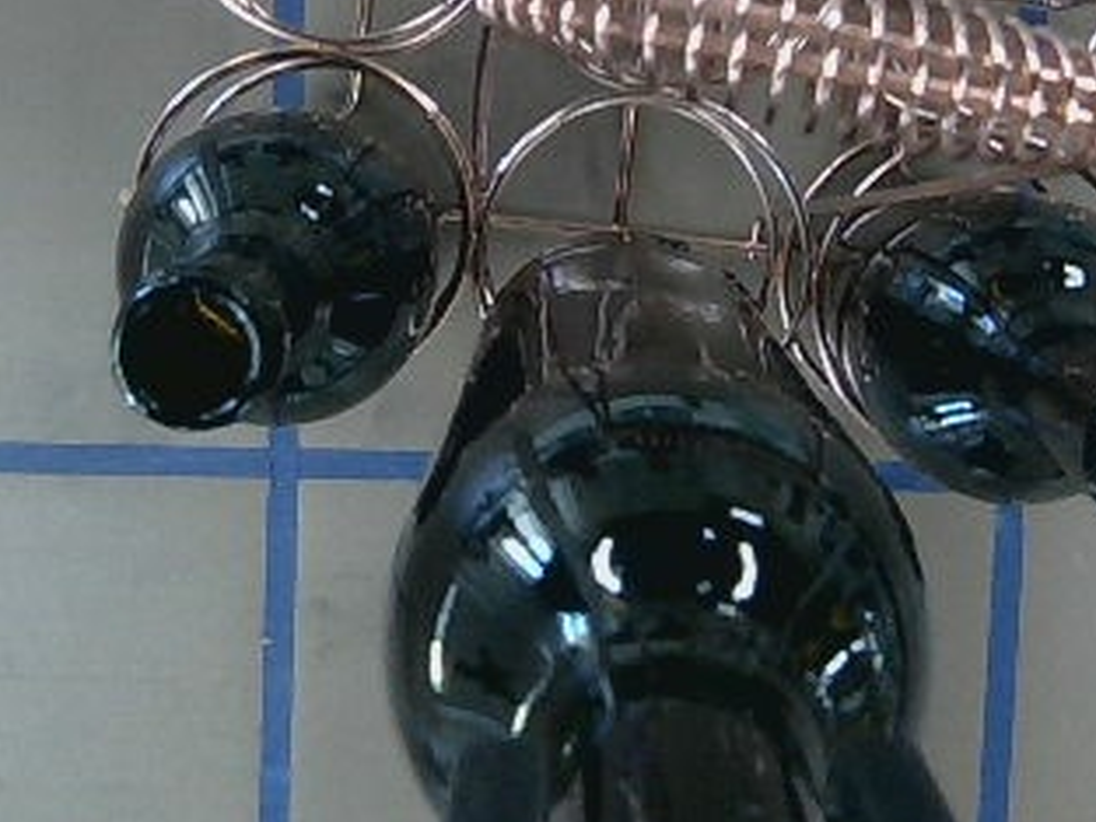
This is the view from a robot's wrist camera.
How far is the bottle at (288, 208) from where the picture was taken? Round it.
34 centimeters
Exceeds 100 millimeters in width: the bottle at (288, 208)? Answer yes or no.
no
